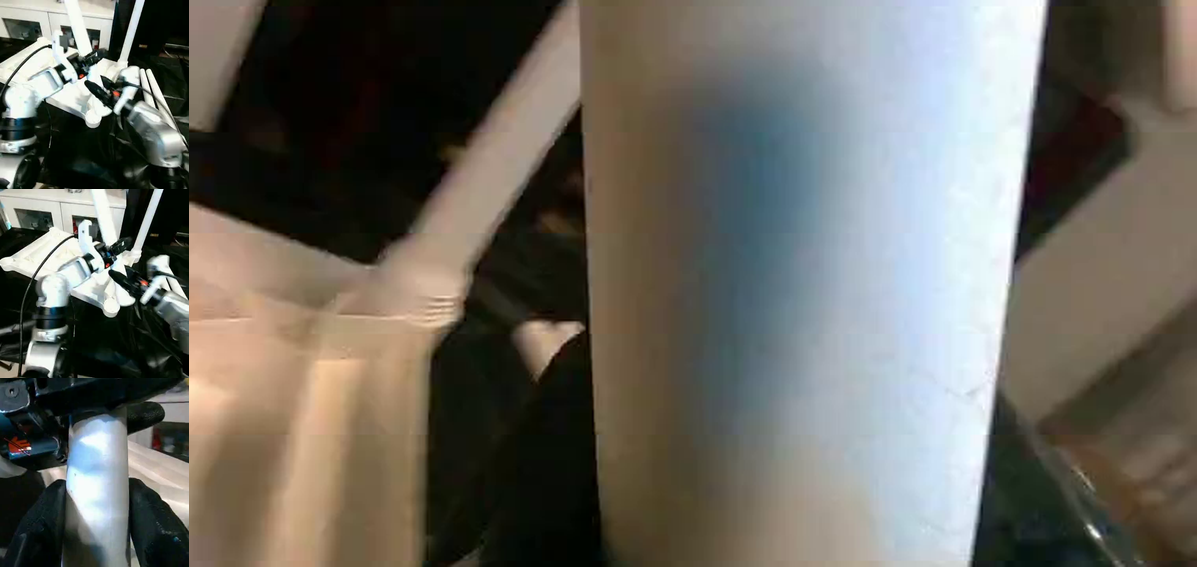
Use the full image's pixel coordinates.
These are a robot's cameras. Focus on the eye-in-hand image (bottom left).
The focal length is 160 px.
### Say how far pixel (165, 540) is from the leg at (95, 488). Measure in cm. No need to be exact. Digits only.
4

### Is the distance from the camera to pixel (77, 488) greater than the distance to pixel (165, 540)? Reply YES or NO.
YES

### More than 4.9 centimetres between the camera and the leg at (95, 488)? Reply YES or NO.
YES

### How far is pixel (79, 498) located from pixel (160, 514), in cm? No need to be exact. Digits only.
4

### Next, the distance between pixel (103, 547) and pixel (77, 488). Measure in cm. No need to be exact. Digits only.
3

